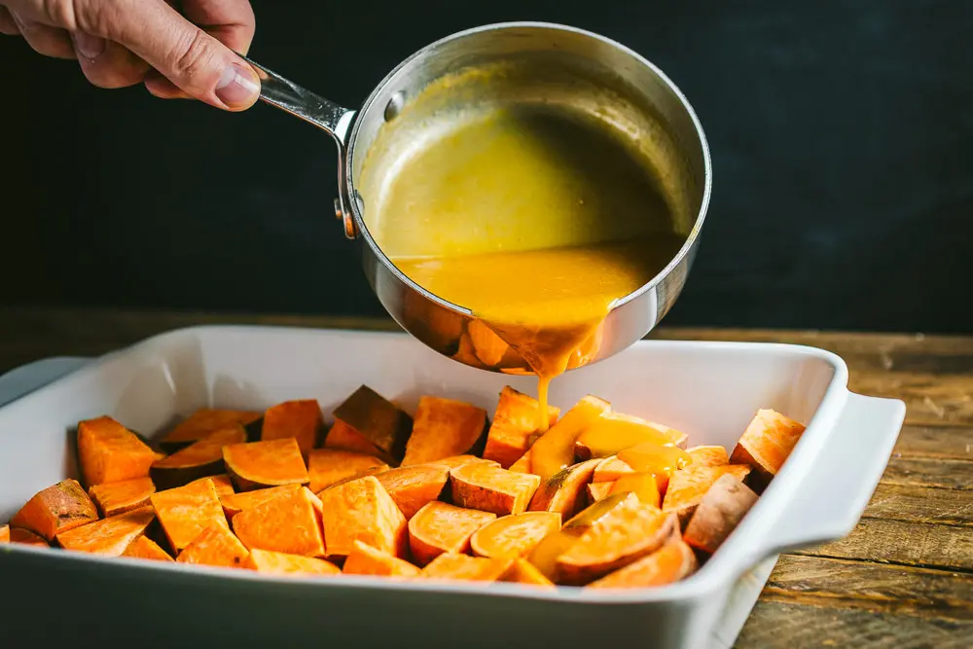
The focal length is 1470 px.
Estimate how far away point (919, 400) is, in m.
0.790
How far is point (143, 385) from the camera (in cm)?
75.6
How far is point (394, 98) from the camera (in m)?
0.670
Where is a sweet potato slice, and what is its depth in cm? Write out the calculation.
Location: (654, 567)
Opposite edges: (589, 587), (695, 555)
Size in the image = √((695 − 589)² + (587 − 555)²) = 111 px
True size ≈ 4.1 cm
Depth = focal length × true size ÷ size in the image = 1470 × 4.1 ÷ 111 = 54.3 cm
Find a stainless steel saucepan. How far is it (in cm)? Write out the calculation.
Location: (517, 81)
Opposite edges: (264, 100), (707, 166)
Size in the image = √((707 − 264)² + (166 − 100)²) = 448 px
True size ≈ 20.3 cm
Depth = focal length × true size ÷ size in the image = 1470 × 20.3 ÷ 448 = 66.6 cm
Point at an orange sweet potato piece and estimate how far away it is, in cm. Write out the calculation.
Location: (108, 533)
Opposite edges: (60, 546), (154, 519)
Size in the image = √((154 − 60)² + (546 − 519)²) = 98 px
True size ≈ 4.2 cm
Depth = focal length × true size ÷ size in the image = 1470 × 4.2 ÷ 98 = 63.0 cm
